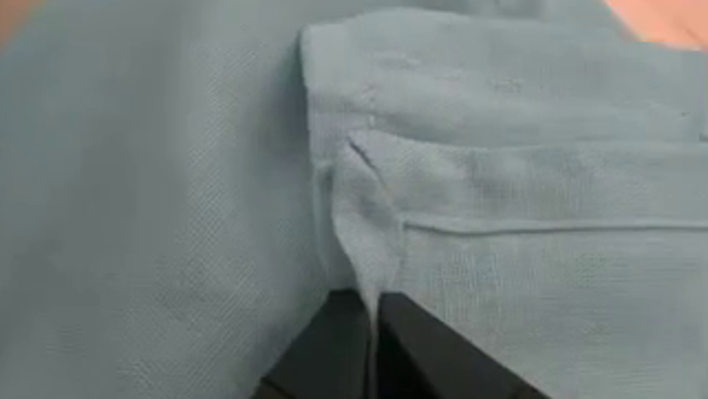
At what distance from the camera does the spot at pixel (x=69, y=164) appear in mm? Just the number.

150

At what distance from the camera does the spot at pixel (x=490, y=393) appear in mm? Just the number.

73

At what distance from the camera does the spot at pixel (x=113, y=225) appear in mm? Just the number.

150

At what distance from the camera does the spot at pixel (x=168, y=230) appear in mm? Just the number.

149

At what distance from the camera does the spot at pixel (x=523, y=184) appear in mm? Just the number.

154

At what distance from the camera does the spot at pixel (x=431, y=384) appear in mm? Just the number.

75

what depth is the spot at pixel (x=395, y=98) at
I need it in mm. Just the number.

153

